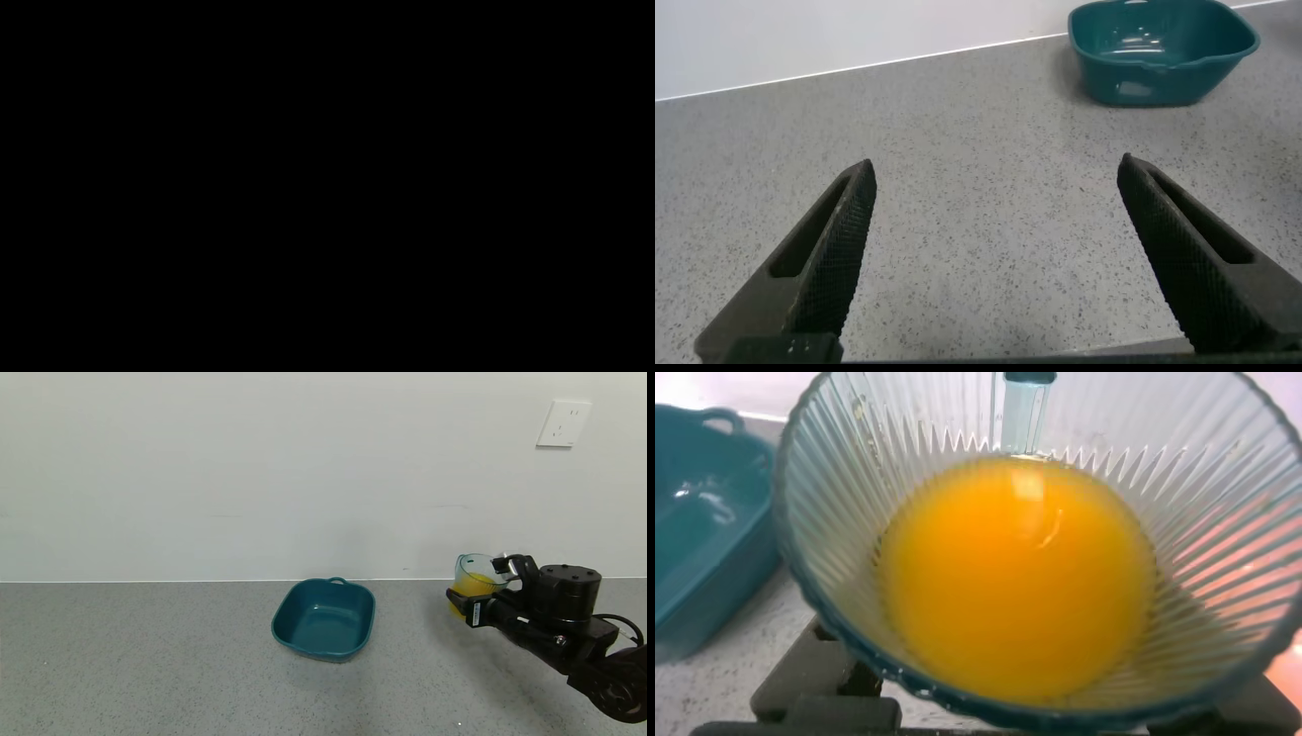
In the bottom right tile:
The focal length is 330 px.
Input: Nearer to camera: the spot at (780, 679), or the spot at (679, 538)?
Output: Between the spot at (679, 538) and the spot at (780, 679), the nearer to the camera turns out to be the spot at (780, 679).
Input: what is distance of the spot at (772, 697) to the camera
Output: The range from the camera to the spot at (772, 697) is 6.7 centimetres.
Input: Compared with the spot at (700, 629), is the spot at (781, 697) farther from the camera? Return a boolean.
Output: false
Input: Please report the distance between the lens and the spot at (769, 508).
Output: The spot at (769, 508) lies at roughly 23.0 centimetres from the camera.
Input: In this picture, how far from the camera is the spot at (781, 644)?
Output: Looking through the camera, the spot at (781, 644) is about 25.9 centimetres away.
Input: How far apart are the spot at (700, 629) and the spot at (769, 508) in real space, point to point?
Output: The spot at (700, 629) and the spot at (769, 508) are 9.8 centimetres apart.
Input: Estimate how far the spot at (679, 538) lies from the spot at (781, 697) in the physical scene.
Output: Between the spot at (781, 697) and the spot at (679, 538), the distance is 33.9 centimetres.
